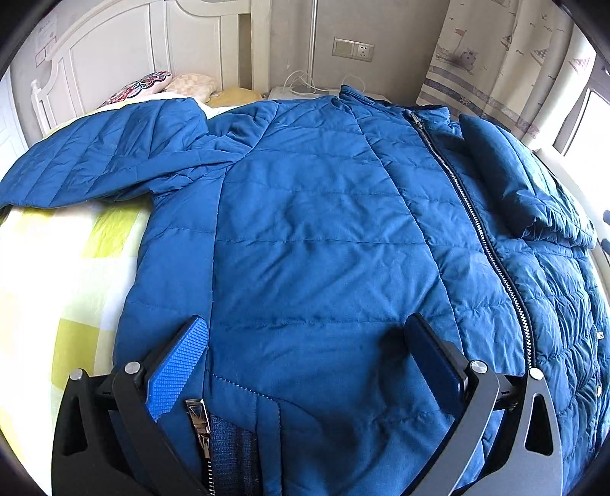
* **camera depth of pixel <473, 213>:** 16.7 cm
* **nearer of pixel <376, 184> and pixel <399, 90>:** Pixel <376, 184>
* **distance from pixel <108, 205> to pixel <376, 184>:** 24.1 cm
* **farther target (pixel <144, 345>, pixel <108, 205>):** Pixel <108, 205>
* **range delta pixel <139, 148> minus pixel <324, 289>:** 3.9 cm
* **measured distance pixel <399, 90> to pixel <139, 148>:** 111.9 cm
* **pixel <324, 289> to pixel <473, 213> dist:** 15.5 cm
